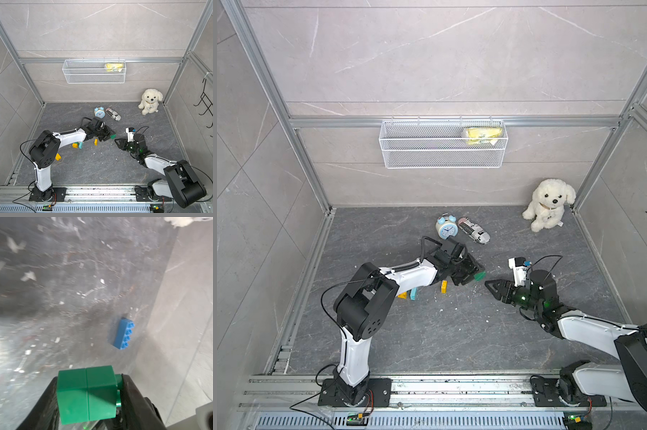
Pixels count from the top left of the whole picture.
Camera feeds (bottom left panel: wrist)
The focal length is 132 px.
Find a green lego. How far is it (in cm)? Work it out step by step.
Location: (84, 393)
Edge pixels: (57, 398), (119, 391)
Size in pixels = sqrt((119 - 57)^2 + (398 - 391)^2) = 62 px
Actual size ≈ 3.6 cm
Depth = focal length * actual size / size in pixels = 132 * 3.6 / 62 = 7.7 cm
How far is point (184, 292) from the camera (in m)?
0.502
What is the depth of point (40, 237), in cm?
11.0
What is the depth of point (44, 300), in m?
0.132
